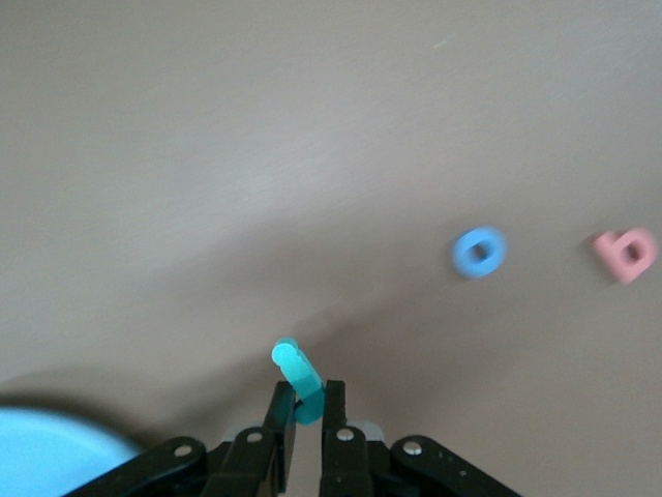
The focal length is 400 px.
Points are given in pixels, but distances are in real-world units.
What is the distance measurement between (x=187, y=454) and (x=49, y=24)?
0.683 ft

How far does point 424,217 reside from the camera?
0.698ft

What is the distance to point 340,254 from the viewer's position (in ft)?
0.691

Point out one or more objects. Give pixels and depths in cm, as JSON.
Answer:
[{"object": "blue plate", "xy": [48, 455], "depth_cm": 20.0}]

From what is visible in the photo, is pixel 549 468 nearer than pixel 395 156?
No

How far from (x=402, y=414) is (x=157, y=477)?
0.493 ft

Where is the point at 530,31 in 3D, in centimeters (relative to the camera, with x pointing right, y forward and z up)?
(10.4, 21.0, 11.7)

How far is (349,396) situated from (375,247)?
0.081 meters

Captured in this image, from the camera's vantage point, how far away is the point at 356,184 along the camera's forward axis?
0.684 feet

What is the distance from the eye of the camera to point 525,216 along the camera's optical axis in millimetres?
217

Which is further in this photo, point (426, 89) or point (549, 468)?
point (549, 468)

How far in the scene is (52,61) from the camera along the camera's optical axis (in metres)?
0.192

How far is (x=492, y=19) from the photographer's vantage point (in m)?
0.208

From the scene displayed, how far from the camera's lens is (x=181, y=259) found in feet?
0.671

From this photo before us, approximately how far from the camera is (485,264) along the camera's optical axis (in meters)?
0.211

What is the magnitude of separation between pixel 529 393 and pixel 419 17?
0.213 m

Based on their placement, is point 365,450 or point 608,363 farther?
point 608,363

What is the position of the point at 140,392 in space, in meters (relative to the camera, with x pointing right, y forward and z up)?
(-0.101, 0.207, -0.073)
